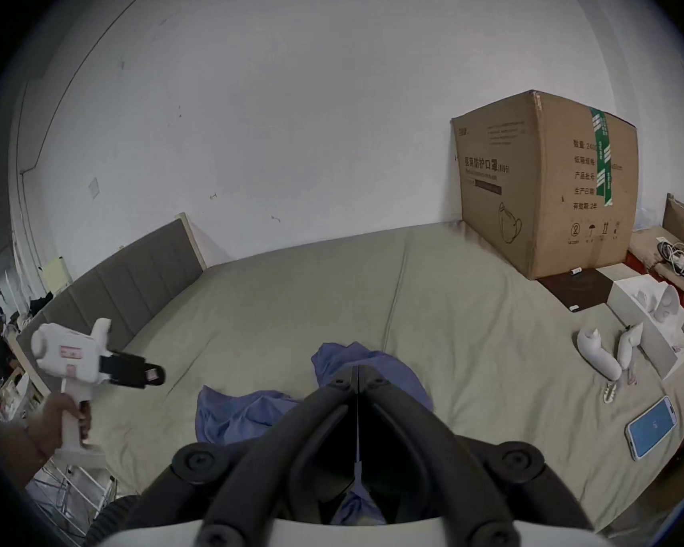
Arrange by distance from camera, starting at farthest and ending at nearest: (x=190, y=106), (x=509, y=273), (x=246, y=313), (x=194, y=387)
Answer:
(x=190, y=106) → (x=246, y=313) → (x=509, y=273) → (x=194, y=387)

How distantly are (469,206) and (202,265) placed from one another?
1.506 metres

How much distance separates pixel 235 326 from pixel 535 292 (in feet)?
2.713

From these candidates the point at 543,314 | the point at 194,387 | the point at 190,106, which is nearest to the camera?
the point at 543,314

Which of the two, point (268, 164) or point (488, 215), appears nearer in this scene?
point (488, 215)

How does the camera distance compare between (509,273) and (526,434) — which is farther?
(509,273)

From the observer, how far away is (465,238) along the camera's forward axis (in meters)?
0.790

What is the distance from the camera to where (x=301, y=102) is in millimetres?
833

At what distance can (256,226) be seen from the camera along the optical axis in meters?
1.146

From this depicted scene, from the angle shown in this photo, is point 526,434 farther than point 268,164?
No

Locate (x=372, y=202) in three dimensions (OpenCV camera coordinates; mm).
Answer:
(141, -336, 1030)

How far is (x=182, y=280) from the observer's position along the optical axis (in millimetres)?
1065

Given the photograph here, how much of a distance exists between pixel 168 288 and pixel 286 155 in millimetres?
895

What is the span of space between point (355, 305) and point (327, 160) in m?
0.716

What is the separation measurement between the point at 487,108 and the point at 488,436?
83.9 cm

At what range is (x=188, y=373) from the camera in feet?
1.510

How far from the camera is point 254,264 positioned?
107.2cm

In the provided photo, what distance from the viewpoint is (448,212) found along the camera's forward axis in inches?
39.65

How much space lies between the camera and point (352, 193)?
1022 millimetres

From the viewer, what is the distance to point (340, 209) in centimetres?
106.1

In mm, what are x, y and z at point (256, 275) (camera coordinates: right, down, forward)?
(-368, 6, 935)

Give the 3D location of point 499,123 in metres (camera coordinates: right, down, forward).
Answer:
(0.451, -0.442, 0.458)

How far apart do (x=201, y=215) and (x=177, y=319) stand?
0.672 metres
